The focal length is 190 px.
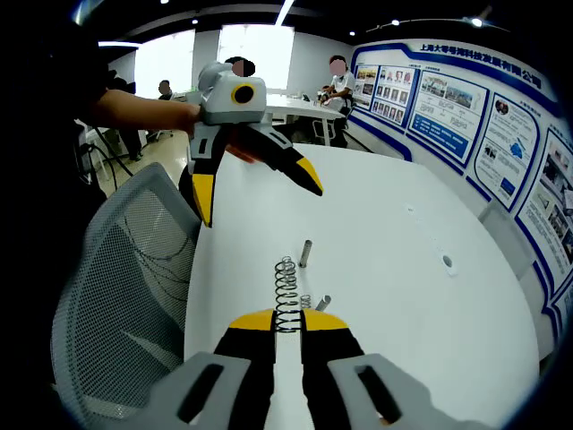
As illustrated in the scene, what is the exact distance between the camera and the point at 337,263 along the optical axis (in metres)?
0.34

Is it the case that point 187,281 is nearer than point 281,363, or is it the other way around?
point 281,363

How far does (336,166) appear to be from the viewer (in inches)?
26.50

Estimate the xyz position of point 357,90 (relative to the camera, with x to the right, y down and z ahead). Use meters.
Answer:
(1.546, -2.999, 3.336)

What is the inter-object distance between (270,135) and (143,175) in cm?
22.9

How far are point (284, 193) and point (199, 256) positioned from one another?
27.2 centimetres

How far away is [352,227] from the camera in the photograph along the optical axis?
0.42 m

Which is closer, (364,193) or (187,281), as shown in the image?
(187,281)

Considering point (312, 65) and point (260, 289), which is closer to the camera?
point (260, 289)

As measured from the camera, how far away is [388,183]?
0.64 m

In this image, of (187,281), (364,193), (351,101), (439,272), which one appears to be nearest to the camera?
(187,281)

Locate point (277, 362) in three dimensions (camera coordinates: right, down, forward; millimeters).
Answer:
(-17, 185, 199)

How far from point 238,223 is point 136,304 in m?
0.26

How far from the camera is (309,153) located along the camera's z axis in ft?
2.40

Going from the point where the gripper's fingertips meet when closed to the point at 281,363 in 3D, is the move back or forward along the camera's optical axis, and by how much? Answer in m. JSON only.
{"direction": "forward", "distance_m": 0.073}

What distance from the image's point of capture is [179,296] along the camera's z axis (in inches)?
10.79

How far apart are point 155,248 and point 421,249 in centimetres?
57.8

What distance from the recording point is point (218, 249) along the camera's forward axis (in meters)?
0.33

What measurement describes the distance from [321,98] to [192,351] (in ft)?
9.60

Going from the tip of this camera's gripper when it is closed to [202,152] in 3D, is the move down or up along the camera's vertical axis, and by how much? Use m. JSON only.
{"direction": "up", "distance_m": 0.132}

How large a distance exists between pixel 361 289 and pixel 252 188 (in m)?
0.36

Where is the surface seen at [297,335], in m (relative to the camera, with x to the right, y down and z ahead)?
(0.011, 0.160, 0.231)

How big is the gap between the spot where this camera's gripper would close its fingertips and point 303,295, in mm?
167

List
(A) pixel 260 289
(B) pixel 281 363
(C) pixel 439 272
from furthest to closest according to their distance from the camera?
(C) pixel 439 272 > (A) pixel 260 289 > (B) pixel 281 363

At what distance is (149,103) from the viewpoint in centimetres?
20.3

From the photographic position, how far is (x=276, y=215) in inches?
16.52

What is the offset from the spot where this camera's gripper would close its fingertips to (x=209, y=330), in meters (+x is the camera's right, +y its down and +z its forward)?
(-0.116, 0.091, 0.092)
